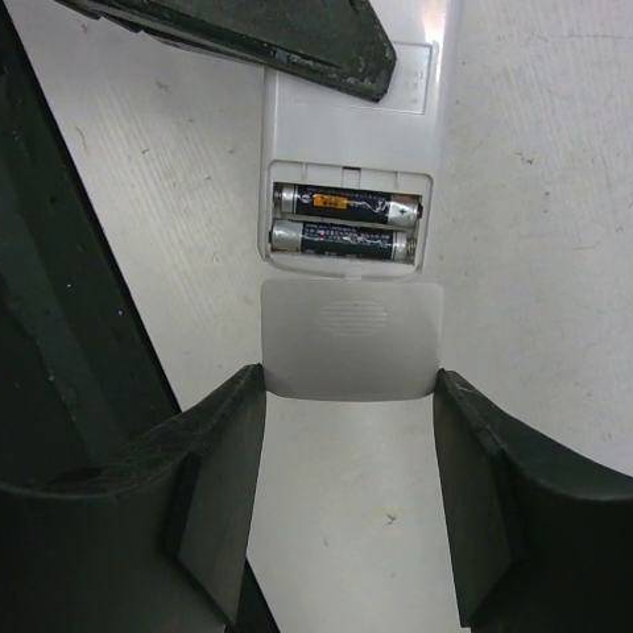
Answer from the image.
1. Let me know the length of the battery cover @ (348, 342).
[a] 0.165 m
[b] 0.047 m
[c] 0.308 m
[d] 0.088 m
b
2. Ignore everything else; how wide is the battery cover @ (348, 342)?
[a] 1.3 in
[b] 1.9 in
a
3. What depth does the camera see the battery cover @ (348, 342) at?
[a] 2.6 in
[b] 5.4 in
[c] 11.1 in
b
